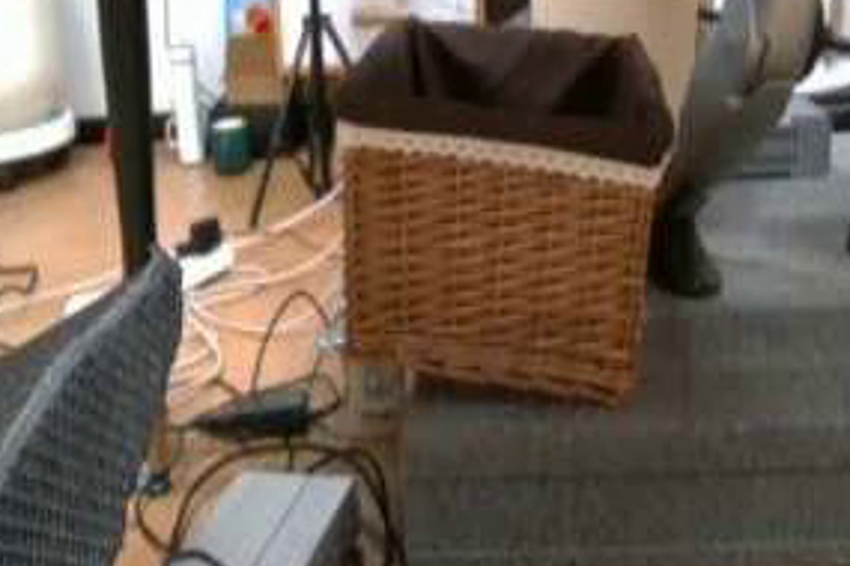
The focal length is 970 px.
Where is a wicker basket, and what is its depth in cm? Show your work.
Pixel: (493, 254)
Opposite edges: (347, 248), (643, 284)
Apparent size = sqrt((643 - 347)**2 + (284 - 248)**2) = 298 px
True size ~ 28.7 cm
Distance = focal length * true size / apparent size = 970 * 28.7 / 298 = 93.4 cm
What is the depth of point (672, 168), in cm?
115.7
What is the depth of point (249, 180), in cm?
225.0
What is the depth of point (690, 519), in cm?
91.6
